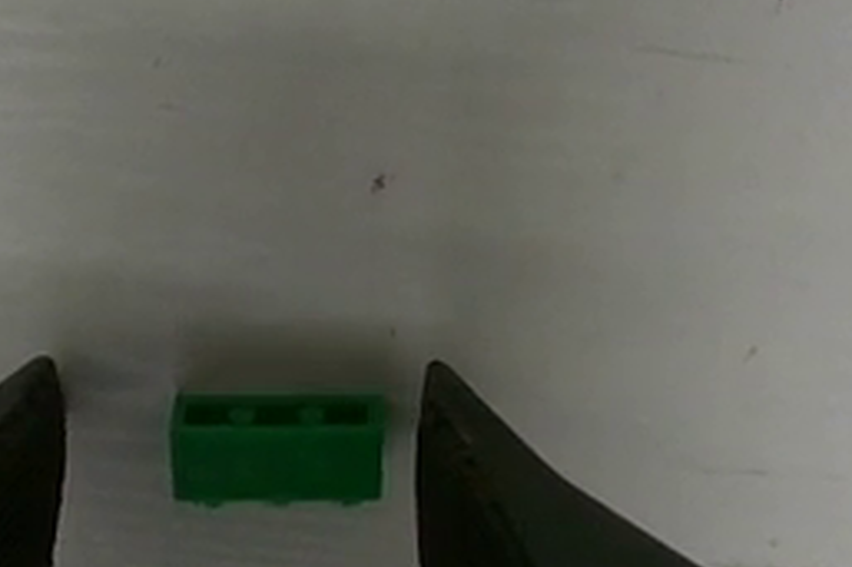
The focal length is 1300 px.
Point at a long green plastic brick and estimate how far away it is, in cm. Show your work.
Pixel: (243, 445)
Edges: (174, 450), (382, 450)
Apparent size = 382 - 174 = 208 px
True size ≈ 2.3 cm
Distance = focal length · true size / apparent size = 1300 · 2.3 / 208 = 14.4 cm
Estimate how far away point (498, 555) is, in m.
0.093
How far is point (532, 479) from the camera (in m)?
0.108
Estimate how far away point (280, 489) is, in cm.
14.8
